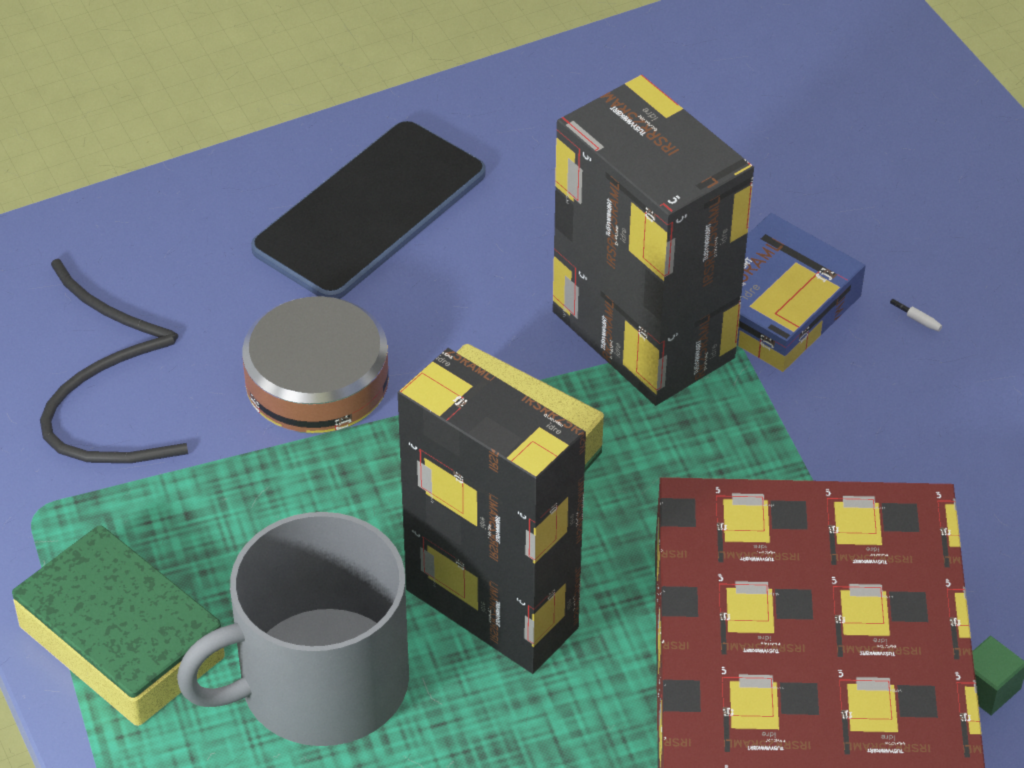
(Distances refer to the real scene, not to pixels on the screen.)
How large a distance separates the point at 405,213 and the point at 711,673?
42.9 cm

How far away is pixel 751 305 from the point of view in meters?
1.58

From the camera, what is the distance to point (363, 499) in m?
1.51

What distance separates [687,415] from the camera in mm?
1558

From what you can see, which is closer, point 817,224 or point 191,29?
point 817,224

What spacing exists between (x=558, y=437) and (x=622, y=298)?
0.22 metres

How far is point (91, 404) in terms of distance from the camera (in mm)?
1563

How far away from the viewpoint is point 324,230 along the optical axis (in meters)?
1.65

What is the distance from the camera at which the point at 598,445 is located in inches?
60.12

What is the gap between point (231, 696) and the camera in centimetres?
139.5

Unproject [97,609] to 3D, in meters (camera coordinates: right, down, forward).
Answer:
(-0.223, 0.121, 1.422)

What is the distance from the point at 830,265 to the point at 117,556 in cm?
46.8

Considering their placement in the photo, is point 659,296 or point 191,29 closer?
point 659,296

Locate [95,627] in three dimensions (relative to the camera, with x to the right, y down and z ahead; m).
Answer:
(-0.223, 0.130, 1.414)

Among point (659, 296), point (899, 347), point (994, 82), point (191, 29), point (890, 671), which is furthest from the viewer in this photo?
point (191, 29)

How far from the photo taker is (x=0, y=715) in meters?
2.38

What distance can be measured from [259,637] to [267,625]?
97mm
